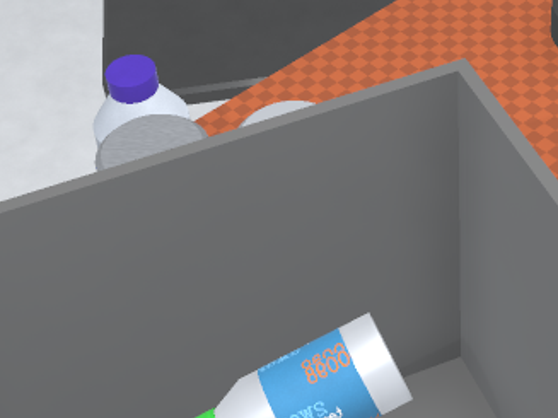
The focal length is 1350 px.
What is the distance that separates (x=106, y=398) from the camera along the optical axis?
704 millimetres

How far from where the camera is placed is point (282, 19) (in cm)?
181.6

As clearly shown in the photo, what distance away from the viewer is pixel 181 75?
1.752 m

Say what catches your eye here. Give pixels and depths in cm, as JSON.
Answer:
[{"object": "bottle", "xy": [301, 401], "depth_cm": 58.4}]

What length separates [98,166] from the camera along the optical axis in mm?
759

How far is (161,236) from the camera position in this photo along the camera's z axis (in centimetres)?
64.0

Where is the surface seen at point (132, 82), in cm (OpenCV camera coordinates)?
(-8.6, -7.4, 79.1)

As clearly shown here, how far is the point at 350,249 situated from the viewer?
69.3 centimetres

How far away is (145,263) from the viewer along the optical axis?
2.127 feet

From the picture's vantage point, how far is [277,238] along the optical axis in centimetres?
66.8

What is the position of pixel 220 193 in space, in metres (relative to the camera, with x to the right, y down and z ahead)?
(-0.027, -0.007, 0.634)
